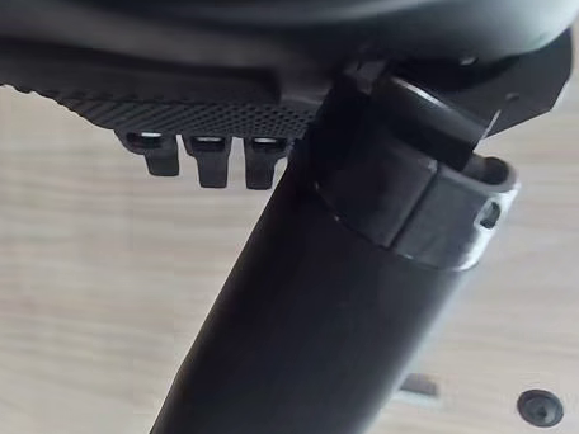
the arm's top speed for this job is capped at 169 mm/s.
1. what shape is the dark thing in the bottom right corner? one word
round
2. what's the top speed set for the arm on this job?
it's capped at 169 mm/s.
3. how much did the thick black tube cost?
can't tell from the photo
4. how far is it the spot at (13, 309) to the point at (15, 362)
6.3 cm
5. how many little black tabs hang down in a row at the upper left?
three of them
